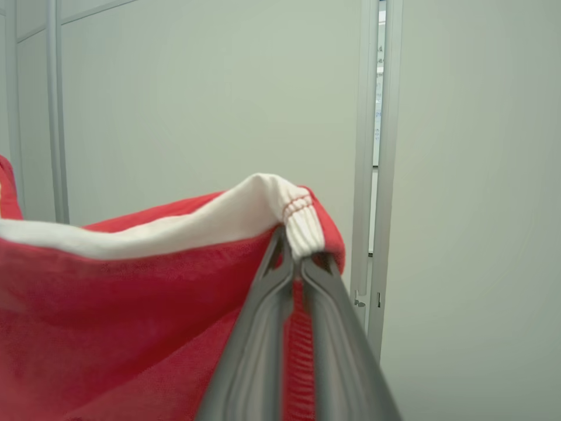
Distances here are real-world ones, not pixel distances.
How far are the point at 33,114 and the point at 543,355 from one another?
4.851ft

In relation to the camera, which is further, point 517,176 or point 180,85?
point 180,85

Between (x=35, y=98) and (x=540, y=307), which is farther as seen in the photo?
(x=35, y=98)

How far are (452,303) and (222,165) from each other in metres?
0.590

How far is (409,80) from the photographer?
1.797 feet

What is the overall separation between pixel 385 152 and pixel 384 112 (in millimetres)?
78

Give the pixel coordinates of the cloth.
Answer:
(107,304)

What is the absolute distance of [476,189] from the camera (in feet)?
1.741

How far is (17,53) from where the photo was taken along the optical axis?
91.7 cm

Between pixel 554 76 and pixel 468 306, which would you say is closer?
pixel 554 76

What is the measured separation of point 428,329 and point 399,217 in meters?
0.243

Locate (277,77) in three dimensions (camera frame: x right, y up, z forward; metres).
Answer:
(-0.007, 0.289, 0.624)

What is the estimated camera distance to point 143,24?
73.2 cm

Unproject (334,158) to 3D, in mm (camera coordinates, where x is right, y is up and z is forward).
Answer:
(114, 108, 603)

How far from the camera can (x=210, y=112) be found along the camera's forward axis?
69.6cm

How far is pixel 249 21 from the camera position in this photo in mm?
629

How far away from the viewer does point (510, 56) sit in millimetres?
481

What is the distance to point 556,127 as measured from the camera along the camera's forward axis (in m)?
0.468
